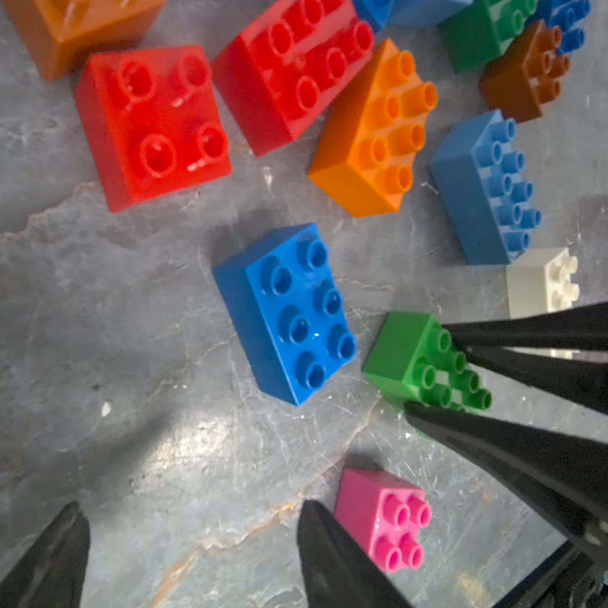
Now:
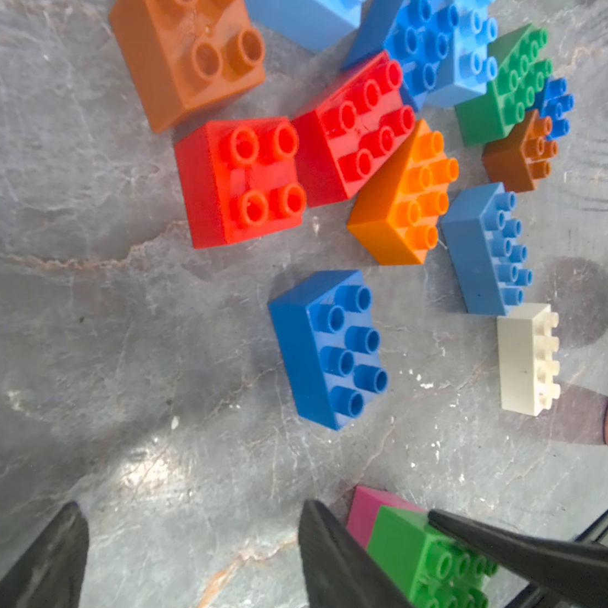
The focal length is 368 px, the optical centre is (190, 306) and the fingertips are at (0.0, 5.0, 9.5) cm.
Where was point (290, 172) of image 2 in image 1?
[205, 110]
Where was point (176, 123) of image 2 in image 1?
[69, 65]
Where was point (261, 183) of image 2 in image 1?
[166, 125]
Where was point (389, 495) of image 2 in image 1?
[381, 470]
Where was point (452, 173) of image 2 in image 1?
[429, 101]
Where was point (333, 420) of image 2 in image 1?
[291, 394]
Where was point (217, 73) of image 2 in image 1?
out of view
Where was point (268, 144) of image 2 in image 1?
[171, 77]
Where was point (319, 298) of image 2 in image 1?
[261, 257]
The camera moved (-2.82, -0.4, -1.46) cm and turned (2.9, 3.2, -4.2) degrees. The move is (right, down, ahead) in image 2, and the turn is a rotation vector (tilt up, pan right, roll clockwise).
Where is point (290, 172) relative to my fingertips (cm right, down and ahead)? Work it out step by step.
Match in image 1: (205, 110)
Lens distortion: small
With the camera's turn undone = (205, 110) rotated by (-2.9, -3.2, 4.2) degrees = (198, 134)
Shift in x = 198 - 290 = -92 px
Pixels from centre = 198 - 190 = 8 px
Depth = (focal length · move right - pixels from centre · move ahead) / shift = (368 · (-2.82) - 8 · (-1.46)) / (-92) = (-1037.76 - (-11.68)) / (-92) = -1026.08 / (-92) = 11.2 cm
Right of the camera ≈ 3.1 cm
Down from the camera ≈ -3.8 cm
Offset = (right, down, depth) - fingertips = (3.1, -3.8, 11.2) - (0.0, 5.0, 9.5) = (3.1, -8.8, 1.7) cm
Would closing now pinch that exact spot? no
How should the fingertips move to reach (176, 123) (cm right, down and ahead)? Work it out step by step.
Match in image 1: (69, 65)
Lens distortion: small
With the camera's turn undone = (69, 65) rotated by (-2.9, -3.2, 4.2) degrees = (67, 78)
Shift in x = 67 - 176 = -109 px
Pixels from centre = 67 - 190 = -123 px
Depth = (focal length · move right - pixels from centre · move ahead) / shift = (368 · (-2.82) - (-123) · (-1.46)) / (-109) = (-1037.76 - 179.58) / (-109) = -1217.34 / (-109) = 11.2 cm
Right of the camera ≈ -0.4 cm
Down from the camera ≈ -5.2 cm
Offset = (right, down, depth) - fingertips = (-0.4, -5.2, 11.2) - (0.0, 5.0, 9.5) = (-0.4, -10.2, 1.7) cm
Would closing now pinch that exact spot? no
